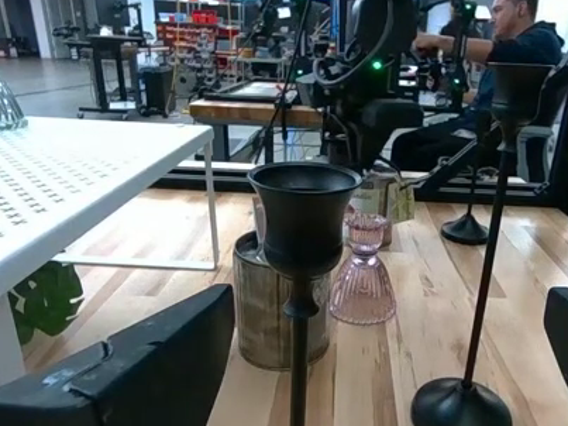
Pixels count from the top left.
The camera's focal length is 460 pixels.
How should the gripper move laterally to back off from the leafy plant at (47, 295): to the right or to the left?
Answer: right
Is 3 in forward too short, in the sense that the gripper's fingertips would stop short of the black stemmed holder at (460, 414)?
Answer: yes
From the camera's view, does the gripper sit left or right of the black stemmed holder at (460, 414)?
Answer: left
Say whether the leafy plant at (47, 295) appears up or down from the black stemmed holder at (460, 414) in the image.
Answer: up
